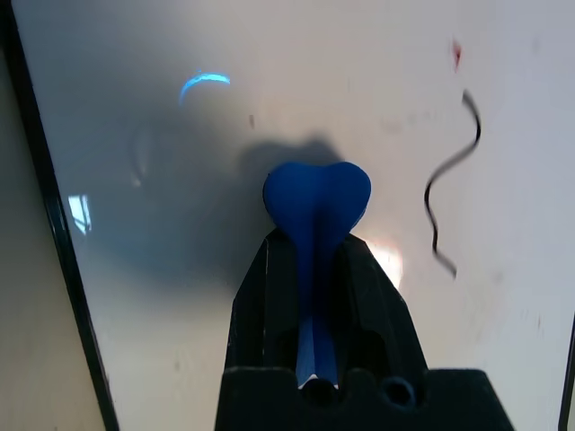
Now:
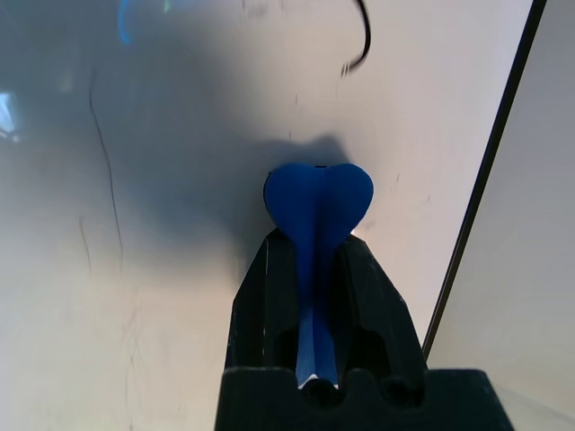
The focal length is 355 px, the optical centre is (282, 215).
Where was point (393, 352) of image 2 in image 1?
on the gripper
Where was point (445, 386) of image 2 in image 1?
on the gripper
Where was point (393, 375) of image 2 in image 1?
on the gripper
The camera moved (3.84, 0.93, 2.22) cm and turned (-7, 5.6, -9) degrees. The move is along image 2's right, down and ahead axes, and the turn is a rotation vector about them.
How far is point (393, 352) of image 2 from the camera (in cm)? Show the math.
Match in image 1: it moves with the camera, so can't triangulate
Estimated depth ≈ 7.3 cm
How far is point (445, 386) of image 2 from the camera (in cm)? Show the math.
Match in image 1: it moves with the camera, so can't triangulate
Estimated depth ≈ 6.2 cm
